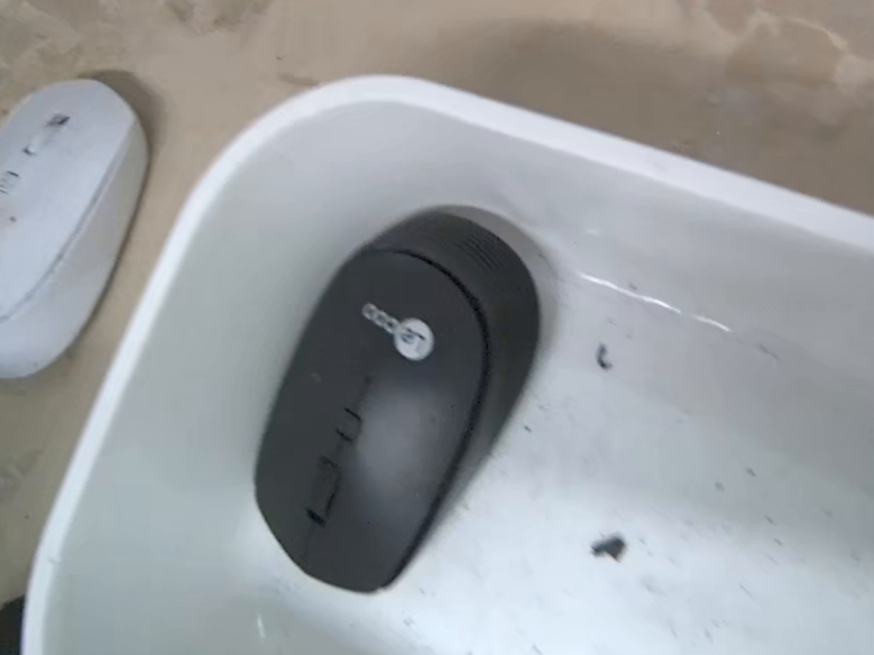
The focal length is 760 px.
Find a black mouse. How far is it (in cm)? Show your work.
Position in the image: (414, 354)
Opposite edges: (296, 562), (487, 229)
Size in pixels = sqrt((487 - 296)^2 + (562 - 229)^2) = 384 px
True size ≈ 10.0 cm
Depth = focal length * true size / size in pixels = 760 * 10.0 / 384 = 19.8 cm
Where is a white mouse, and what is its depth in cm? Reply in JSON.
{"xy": [33, 228], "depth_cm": 24.5}
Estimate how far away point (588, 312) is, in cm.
21.6
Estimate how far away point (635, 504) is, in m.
0.202
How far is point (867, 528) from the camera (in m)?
0.185
